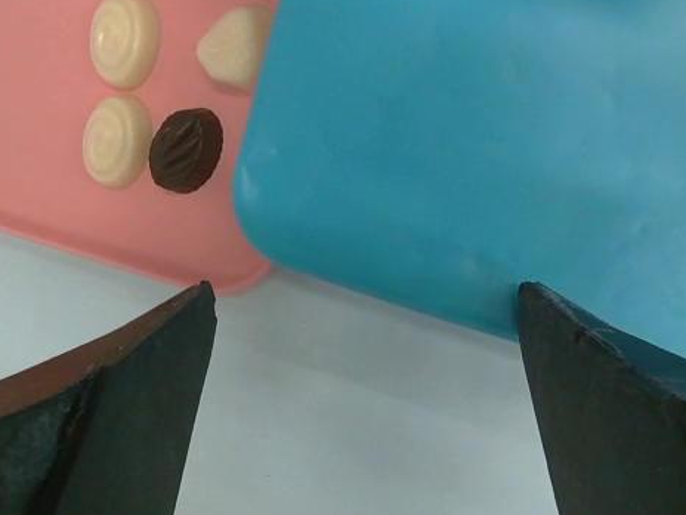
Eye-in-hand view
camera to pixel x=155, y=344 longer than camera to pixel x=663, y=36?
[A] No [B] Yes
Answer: A
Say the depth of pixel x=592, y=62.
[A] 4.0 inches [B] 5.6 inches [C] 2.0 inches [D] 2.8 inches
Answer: B
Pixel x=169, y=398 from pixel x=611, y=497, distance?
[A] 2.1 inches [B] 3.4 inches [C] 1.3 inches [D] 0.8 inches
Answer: B
